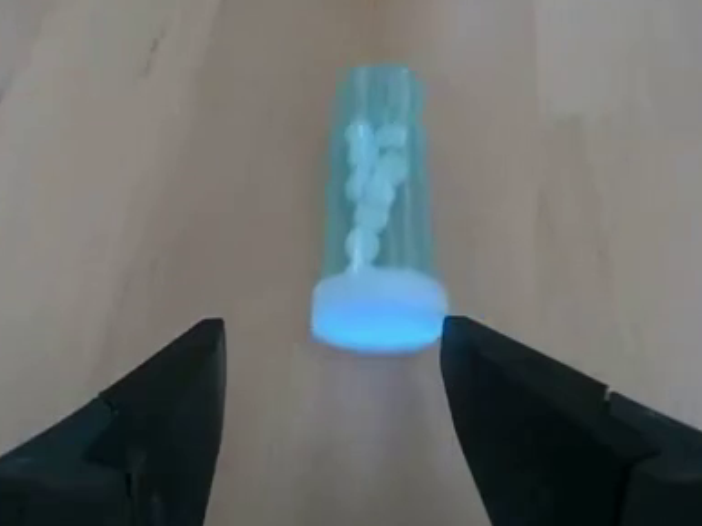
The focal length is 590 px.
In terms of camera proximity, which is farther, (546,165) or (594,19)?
(594,19)

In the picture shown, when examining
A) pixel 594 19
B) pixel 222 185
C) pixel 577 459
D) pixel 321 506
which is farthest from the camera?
pixel 594 19

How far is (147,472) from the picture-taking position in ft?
0.195

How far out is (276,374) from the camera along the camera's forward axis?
121 mm

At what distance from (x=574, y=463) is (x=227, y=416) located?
0.066 metres

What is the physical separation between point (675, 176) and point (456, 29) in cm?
7.0

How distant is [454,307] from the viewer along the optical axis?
0.132 m

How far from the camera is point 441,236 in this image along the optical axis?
0.139 m

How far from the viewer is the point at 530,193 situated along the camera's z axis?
0.148 m

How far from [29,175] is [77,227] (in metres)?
0.020

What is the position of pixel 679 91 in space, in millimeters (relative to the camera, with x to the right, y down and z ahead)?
(89, -47, 168)

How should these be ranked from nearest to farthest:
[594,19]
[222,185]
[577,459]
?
[577,459] < [222,185] < [594,19]

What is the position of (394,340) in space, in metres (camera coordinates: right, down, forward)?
(0.008, 0.015, 0.115)

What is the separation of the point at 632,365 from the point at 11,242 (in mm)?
139

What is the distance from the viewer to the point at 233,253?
0.131 meters

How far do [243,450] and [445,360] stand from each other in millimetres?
43

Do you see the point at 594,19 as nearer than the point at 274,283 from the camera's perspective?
No

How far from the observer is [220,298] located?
126 millimetres

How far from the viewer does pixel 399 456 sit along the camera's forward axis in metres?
0.117

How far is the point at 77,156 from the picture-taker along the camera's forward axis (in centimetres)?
13.6

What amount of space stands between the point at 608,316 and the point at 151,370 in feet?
0.335

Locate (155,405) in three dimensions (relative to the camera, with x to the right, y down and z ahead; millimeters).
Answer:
(-23, 17, 67)

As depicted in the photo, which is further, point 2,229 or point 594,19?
point 594,19
